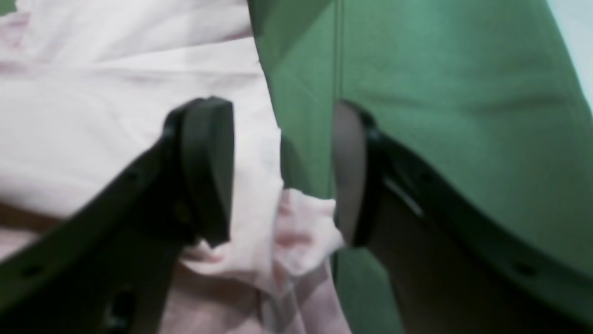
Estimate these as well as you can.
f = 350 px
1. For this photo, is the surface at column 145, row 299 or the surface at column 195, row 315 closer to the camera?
The surface at column 145, row 299.
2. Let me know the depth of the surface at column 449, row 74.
Approximately 251 mm.
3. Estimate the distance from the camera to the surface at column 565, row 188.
Approximately 217 mm.
